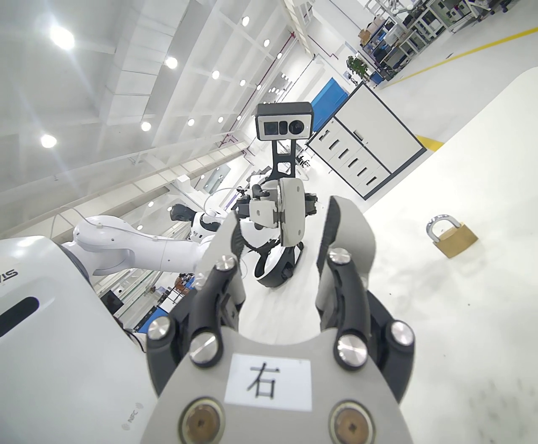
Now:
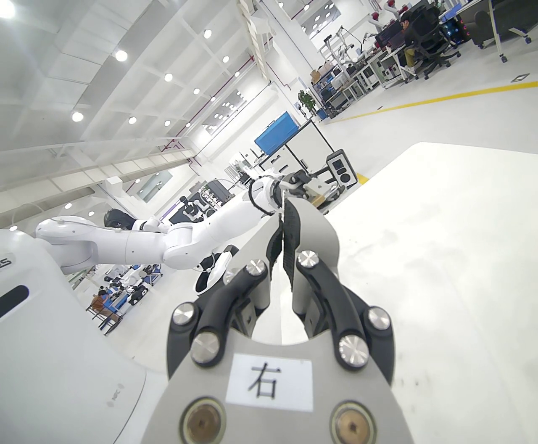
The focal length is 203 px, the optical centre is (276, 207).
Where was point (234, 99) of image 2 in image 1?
[279, 82]
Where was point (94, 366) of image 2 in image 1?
[112, 378]
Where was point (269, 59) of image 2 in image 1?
[311, 30]
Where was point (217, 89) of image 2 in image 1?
[261, 76]
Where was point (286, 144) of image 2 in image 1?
[334, 115]
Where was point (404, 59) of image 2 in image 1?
out of view
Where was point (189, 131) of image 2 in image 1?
[241, 123]
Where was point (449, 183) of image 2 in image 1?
out of view
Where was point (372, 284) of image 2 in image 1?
[484, 304]
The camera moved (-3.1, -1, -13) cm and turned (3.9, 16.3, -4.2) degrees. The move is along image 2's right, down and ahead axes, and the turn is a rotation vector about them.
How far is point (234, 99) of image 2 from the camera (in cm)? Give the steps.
In image 1: (279, 82)
Lens distortion: small
Corrected for the turn = (279, 82) rotated by (-3.9, -16.3, 4.2) degrees = (230, 95)
Parallax in x = 230 - 234 = -4 px, too small to triangulate
Depth: about 620.8 cm
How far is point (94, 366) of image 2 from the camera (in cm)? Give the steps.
In image 1: (112, 378)
Lens distortion: too large to triangulate
Depth: about 30.7 cm
